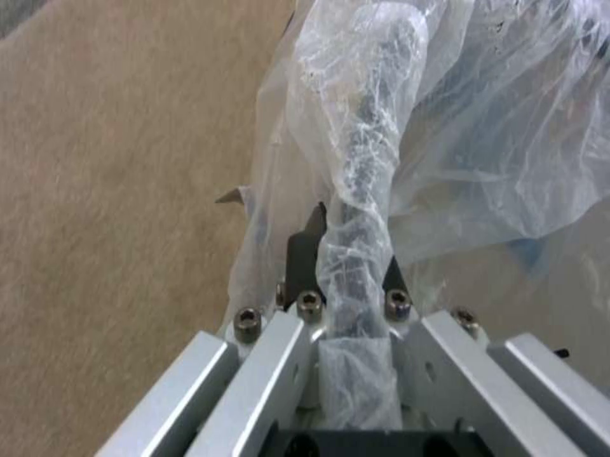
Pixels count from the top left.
**Quick one: depth of the spot at 444,345? Measure in cm.**
8.0

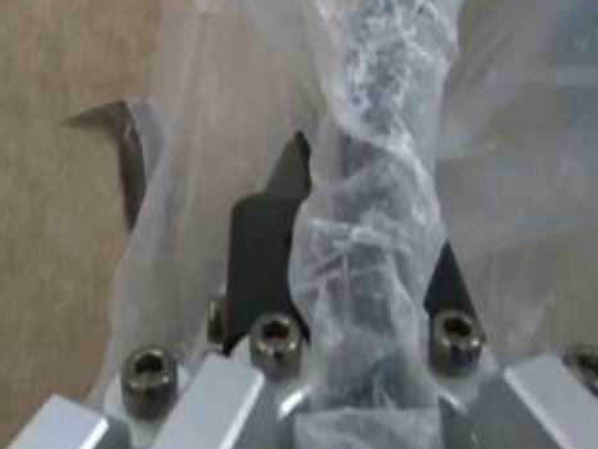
**Quick one: depth of the spot at 111,111? Measure in cm.**
40.5

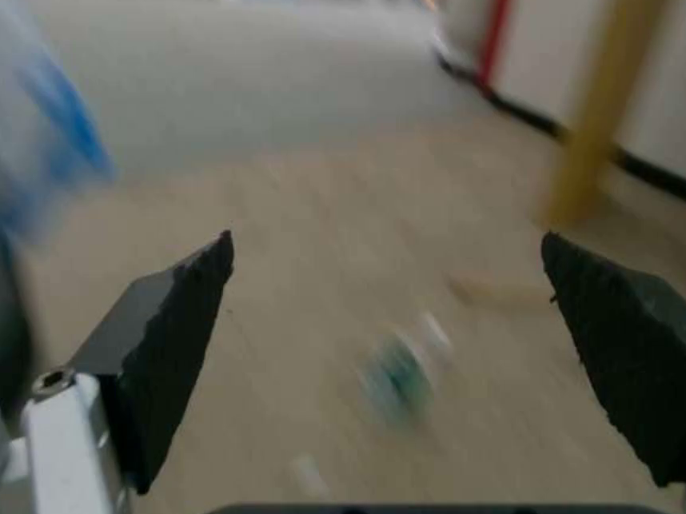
**Quick one: depth of the spot at 679,56? Measure in cm.**
112.0

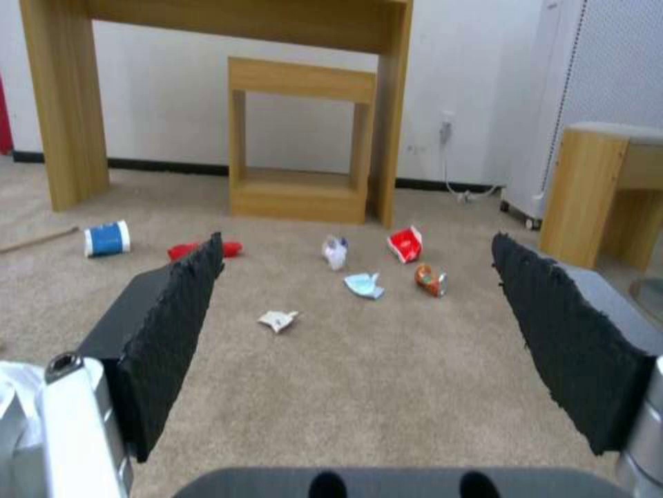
**Quick one: depth of the spot at 293,117? Measure in cm.**
187.4

